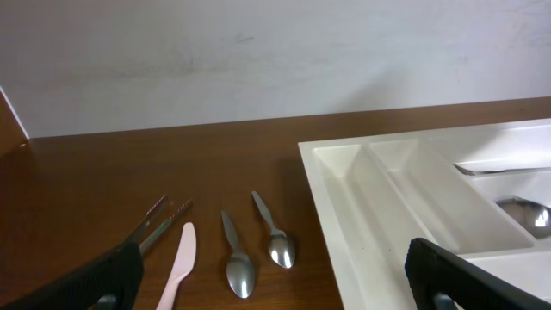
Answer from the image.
Prompt: Where would you grab the pink knife at (184, 261), its left or right side, to pull it in toward the middle of the image?
Response: right

Prompt: Turn the photo upside down with a half-turn. Is the pink knife at (184, 261) then to the left or right of the spoon at (280, 245)?
Response: right

